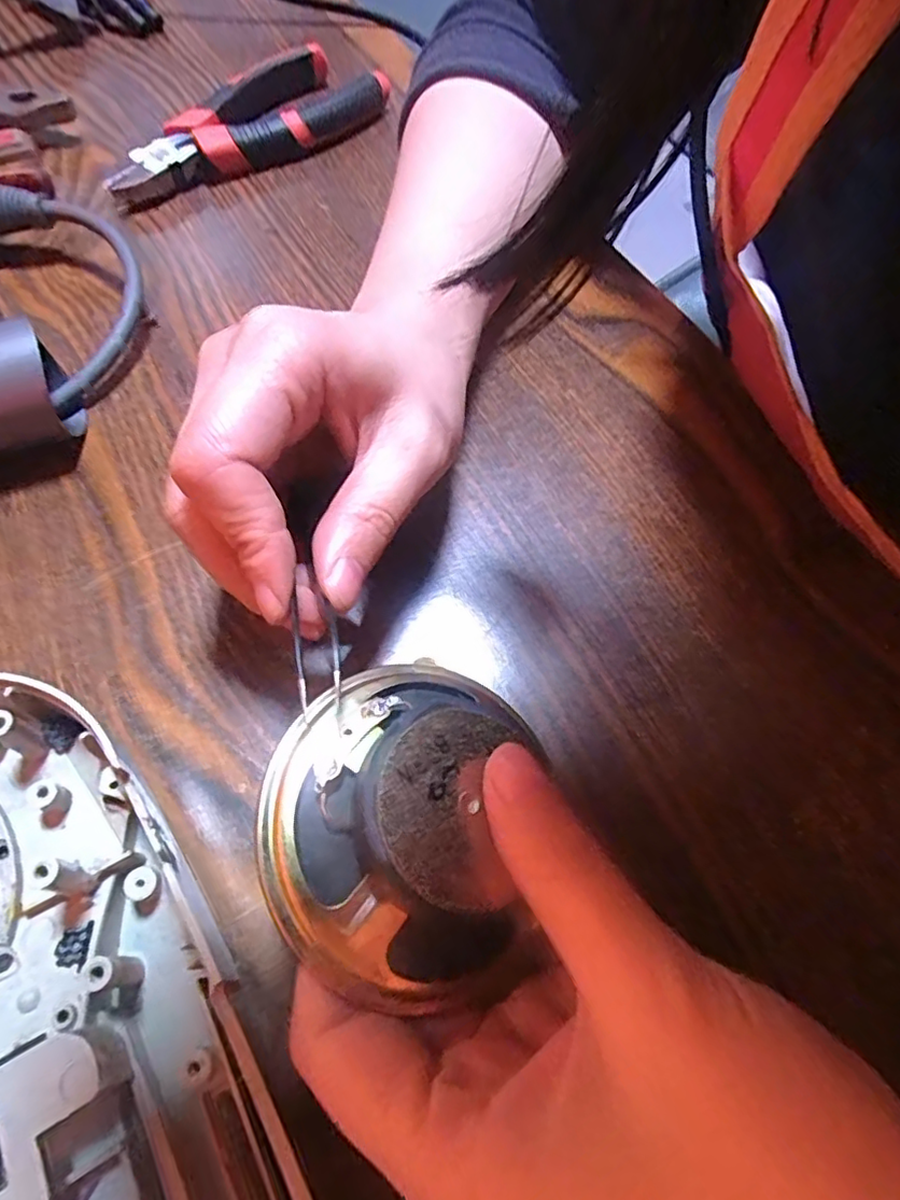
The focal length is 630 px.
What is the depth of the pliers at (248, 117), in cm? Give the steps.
Edge pixels: (109, 195), (381, 71)
Actual size across the line of sight ≈ 15.1 cm
Apparent size = √((381 - 109)² + (195 - 71)²) = 299 px
Distance from the camera = focal length × actual size / apparent size = 630 × 15.1 / 299 = 31.8 cm
